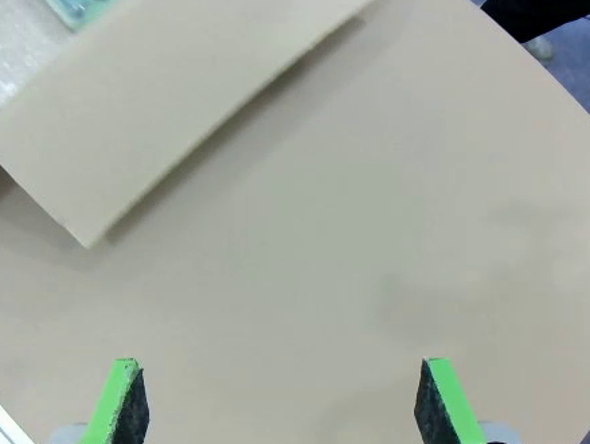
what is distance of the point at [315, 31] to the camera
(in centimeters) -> The z-distance from the camera to the point at [315, 31] is 34.5 centimeters.
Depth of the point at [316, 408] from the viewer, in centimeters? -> Seen from the camera, the point at [316, 408] lies at a depth of 38.4 centimeters.
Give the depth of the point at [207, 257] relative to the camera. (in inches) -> In camera coordinates, the point at [207, 257] has a depth of 15.7 inches.
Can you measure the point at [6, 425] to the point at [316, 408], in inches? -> The point at [6, 425] and the point at [316, 408] are 11.4 inches apart.
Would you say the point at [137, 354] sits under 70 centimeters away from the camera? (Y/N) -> Y.
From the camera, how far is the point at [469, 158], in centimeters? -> The point at [469, 158] appears at a camera distance of 42.1 centimeters.
